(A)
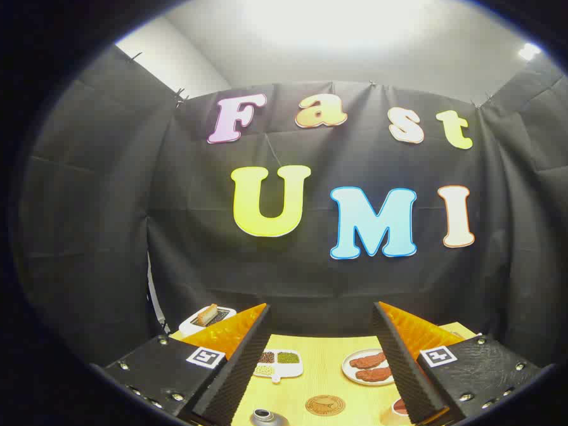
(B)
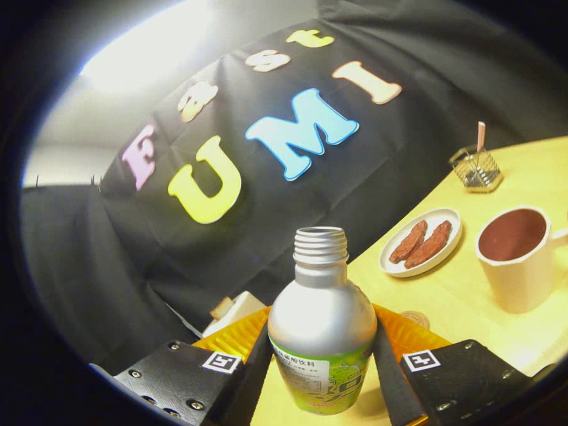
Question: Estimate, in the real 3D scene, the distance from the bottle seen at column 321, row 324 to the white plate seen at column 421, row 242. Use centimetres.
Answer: roughly 36.4 cm

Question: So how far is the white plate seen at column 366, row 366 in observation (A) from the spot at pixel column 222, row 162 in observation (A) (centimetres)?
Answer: roughly 94.3 cm

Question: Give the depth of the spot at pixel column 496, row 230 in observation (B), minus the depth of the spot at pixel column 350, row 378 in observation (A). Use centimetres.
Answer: -21.2 cm

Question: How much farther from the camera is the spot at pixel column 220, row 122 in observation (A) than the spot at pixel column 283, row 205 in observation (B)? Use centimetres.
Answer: 19.8 cm

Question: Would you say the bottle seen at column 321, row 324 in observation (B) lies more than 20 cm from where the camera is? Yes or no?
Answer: no

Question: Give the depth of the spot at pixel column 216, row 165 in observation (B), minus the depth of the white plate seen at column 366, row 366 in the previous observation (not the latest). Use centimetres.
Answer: 34.8 cm

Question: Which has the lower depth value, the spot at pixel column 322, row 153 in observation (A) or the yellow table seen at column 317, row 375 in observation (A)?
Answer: the yellow table seen at column 317, row 375 in observation (A)

